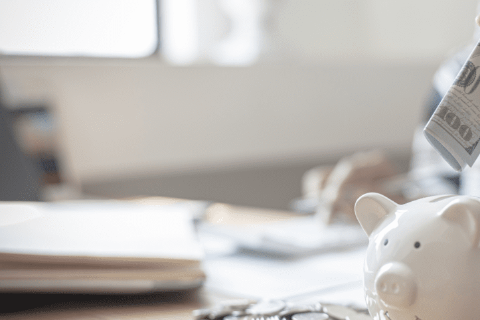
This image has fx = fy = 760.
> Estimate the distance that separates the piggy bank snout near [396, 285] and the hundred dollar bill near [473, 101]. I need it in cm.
10.1
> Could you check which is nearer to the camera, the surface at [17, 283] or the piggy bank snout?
piggy bank snout
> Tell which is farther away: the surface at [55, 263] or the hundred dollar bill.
surface at [55, 263]
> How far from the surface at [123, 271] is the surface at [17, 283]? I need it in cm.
6.1
